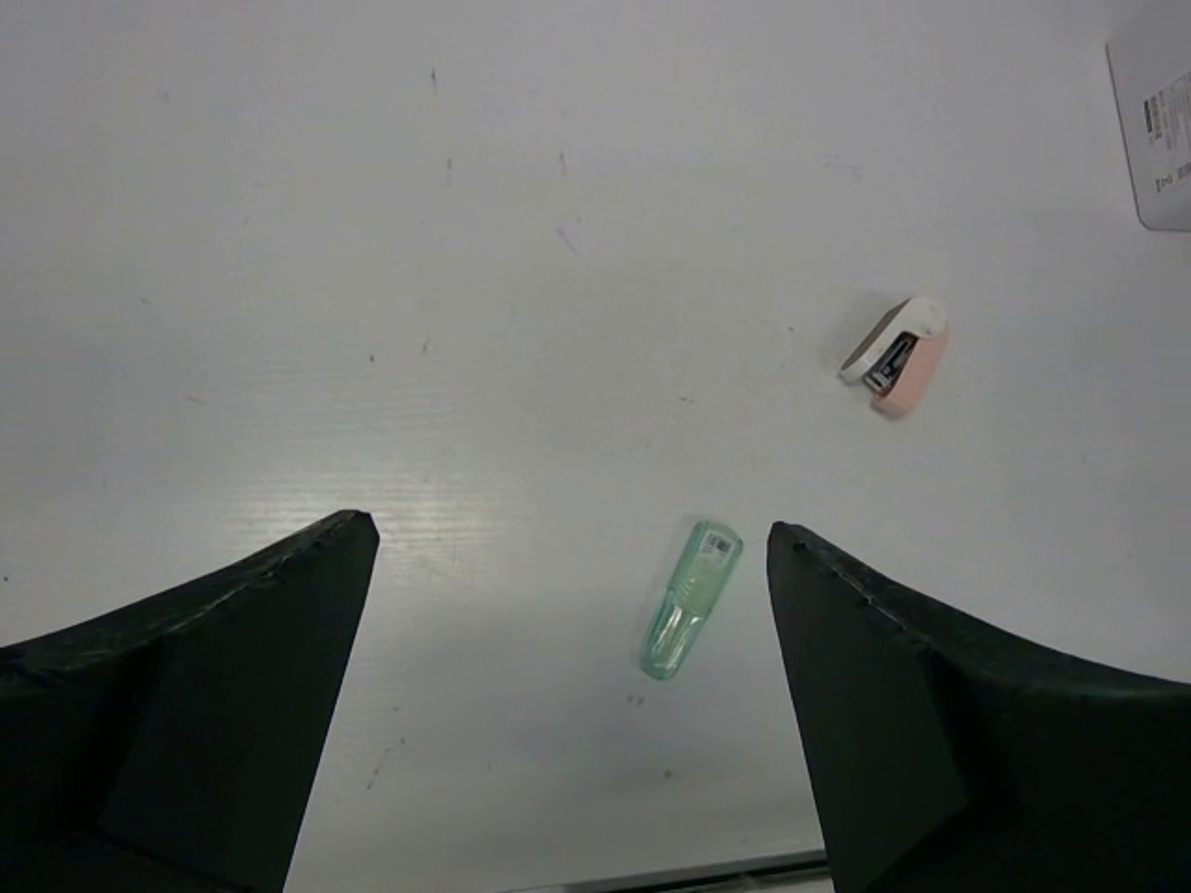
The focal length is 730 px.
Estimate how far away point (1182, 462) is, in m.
0.446
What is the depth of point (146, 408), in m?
0.355
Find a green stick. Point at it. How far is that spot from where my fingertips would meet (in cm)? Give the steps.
Where the fingertips would meet: at (565, 535), depth ≈ 14.9 cm
Green stick: at (691, 598), depth ≈ 37.1 cm
Ahead = object depth - fingertip depth = 37.1 - 14.9 = 22.2 cm
Right of the fingertips ≈ 5.5 cm
Down from the fingertips ≈ 5.7 cm
Distance = √(ahead² + right² + down²) = √(22.2² + 5.5² + 5.7²) = 23.6 cm
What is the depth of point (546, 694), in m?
0.363
